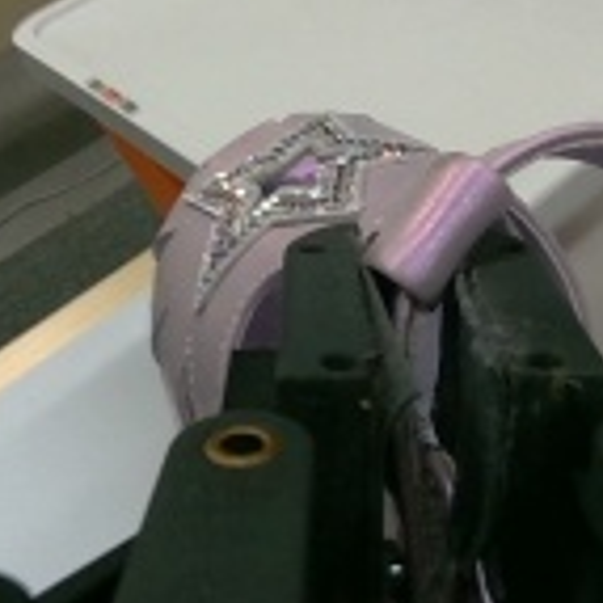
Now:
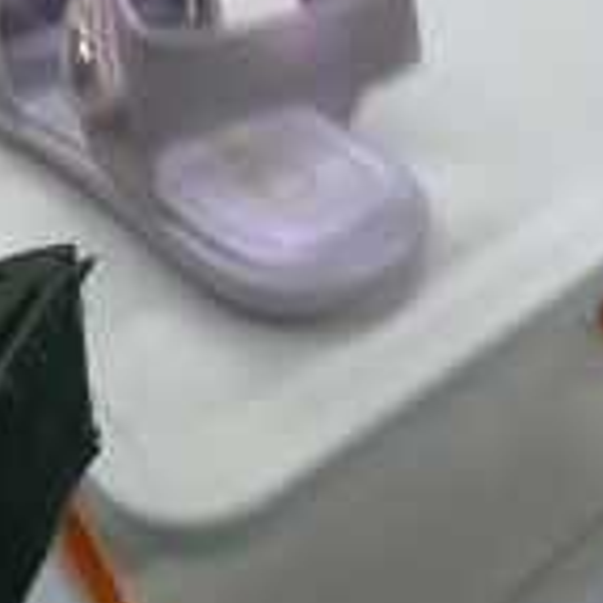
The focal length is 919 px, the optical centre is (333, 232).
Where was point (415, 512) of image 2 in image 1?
hidden
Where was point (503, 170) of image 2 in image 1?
[601, 33]
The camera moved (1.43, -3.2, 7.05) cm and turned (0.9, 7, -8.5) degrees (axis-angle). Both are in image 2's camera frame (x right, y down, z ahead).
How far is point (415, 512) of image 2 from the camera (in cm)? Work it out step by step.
Same point in image 1: hidden, so can't triangulate
Estimated depth ≈ 33.7 cm
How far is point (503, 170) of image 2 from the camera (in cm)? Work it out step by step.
Same point in image 1: (601, 33)
Lens distortion: small
With the camera's turn undone = (601, 33) rotated by (-0.9, -7, 8.5) degrees = (507, 86)
Disparity in y = 86 - 170 = -84 px
Pixels from centre = 86 - 232 = -146 px
Depth = (focal length · move down - pixels from centre · move ahead) / disparity = (919 · (-3.2) - (-146) · 7.05) / (-84) = (-2940.8 - (-1029.3)) / (-84) = -1911.5 / (-84) = 22.8 cm
